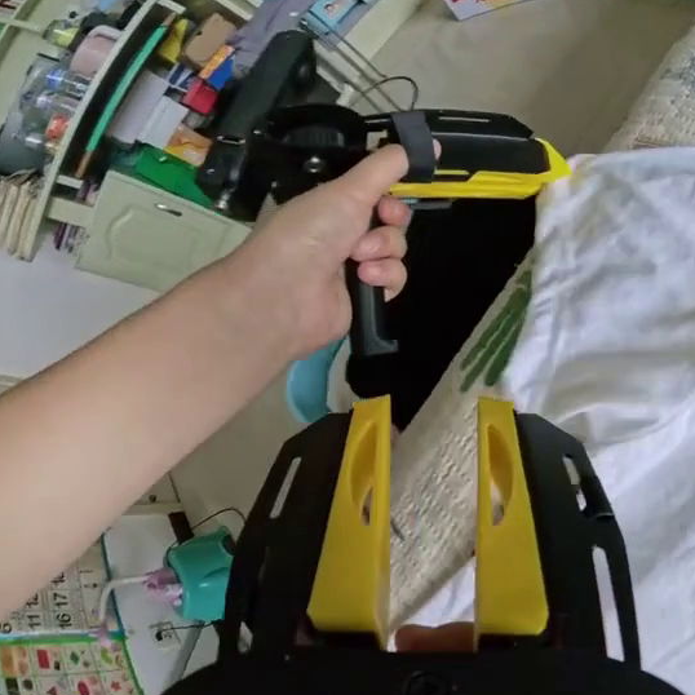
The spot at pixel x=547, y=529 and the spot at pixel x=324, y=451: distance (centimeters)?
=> Approximately 5.8 centimeters.
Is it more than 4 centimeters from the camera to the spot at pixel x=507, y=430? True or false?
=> true
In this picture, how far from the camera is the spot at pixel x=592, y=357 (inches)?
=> About 5.6 inches.
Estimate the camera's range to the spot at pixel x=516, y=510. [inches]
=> Around 2.6 inches.
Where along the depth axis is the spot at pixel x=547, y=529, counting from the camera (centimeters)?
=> Somewhere near 6.1 centimeters.
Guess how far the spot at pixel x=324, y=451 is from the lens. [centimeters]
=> The depth is 9.4 centimeters.
